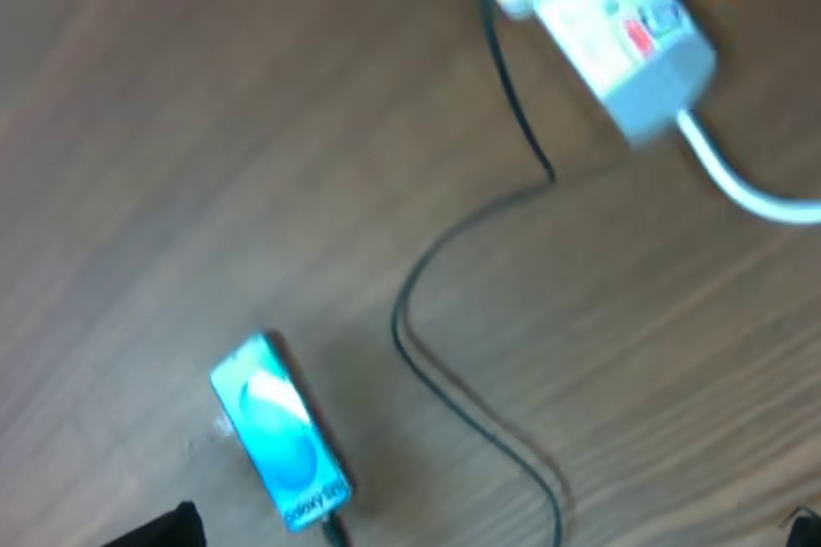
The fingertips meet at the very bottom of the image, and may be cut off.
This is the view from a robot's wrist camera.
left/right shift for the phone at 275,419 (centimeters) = left by 17.0
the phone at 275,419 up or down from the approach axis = down
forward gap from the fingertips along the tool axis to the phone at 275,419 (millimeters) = 314
